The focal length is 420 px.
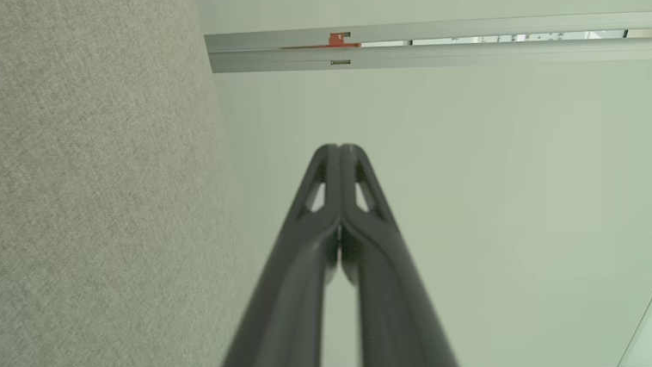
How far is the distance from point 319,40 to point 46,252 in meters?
0.585

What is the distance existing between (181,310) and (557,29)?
0.689 m

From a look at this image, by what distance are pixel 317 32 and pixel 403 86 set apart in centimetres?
18.2

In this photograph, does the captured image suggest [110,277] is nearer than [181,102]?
Yes

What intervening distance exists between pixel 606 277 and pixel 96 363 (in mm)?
1109

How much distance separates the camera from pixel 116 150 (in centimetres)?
24.8

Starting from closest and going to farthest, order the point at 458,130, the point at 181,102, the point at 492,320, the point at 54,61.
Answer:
the point at 54,61 < the point at 181,102 < the point at 458,130 < the point at 492,320

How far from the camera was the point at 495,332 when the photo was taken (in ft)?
3.752

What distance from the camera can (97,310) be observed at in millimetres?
236

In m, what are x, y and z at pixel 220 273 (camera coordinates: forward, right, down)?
(0.425, -0.103, 0.087)

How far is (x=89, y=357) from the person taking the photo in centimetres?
23.0

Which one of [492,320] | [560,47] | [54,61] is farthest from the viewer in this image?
[492,320]

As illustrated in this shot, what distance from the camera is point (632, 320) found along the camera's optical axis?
1083mm

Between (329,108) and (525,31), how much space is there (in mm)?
358

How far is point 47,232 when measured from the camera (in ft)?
0.646

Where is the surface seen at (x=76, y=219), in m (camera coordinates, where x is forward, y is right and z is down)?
(0.216, -0.128, 0.018)

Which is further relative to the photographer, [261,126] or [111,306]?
[261,126]

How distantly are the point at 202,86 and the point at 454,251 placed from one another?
75.9 centimetres

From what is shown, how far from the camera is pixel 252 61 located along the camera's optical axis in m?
0.730

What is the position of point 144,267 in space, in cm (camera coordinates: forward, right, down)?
(28.0, -11.9, 5.4)

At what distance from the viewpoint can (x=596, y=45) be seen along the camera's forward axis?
0.679 m

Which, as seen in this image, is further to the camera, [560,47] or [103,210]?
[560,47]

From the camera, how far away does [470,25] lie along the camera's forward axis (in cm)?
66.2
